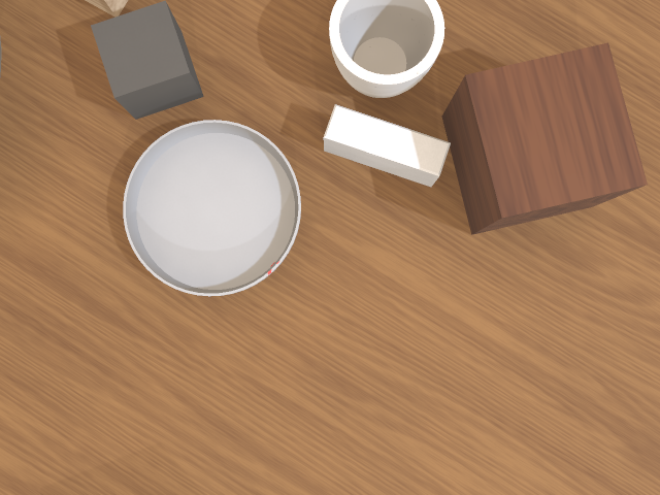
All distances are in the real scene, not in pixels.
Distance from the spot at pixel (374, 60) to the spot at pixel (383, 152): 53 mm
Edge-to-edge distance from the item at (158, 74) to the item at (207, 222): 14 mm
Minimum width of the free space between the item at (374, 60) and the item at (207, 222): 41 mm
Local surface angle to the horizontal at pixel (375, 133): 0°
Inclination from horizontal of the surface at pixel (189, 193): 0°
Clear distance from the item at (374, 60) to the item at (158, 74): 58 mm
